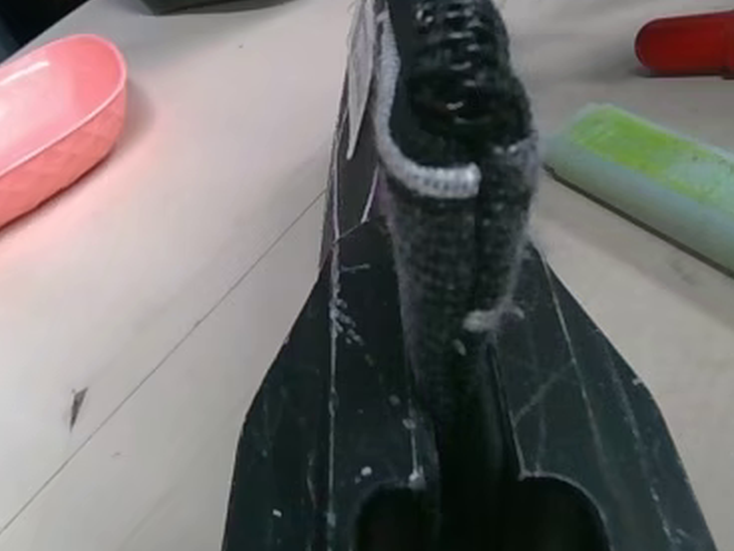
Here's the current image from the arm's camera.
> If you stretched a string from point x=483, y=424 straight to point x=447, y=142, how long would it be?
around 2.3 cm
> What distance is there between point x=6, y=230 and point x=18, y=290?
around 6.0 cm
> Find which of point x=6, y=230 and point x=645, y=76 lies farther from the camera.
point x=6, y=230
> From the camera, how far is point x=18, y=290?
around 31.0 cm
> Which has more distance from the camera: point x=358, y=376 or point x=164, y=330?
point x=164, y=330
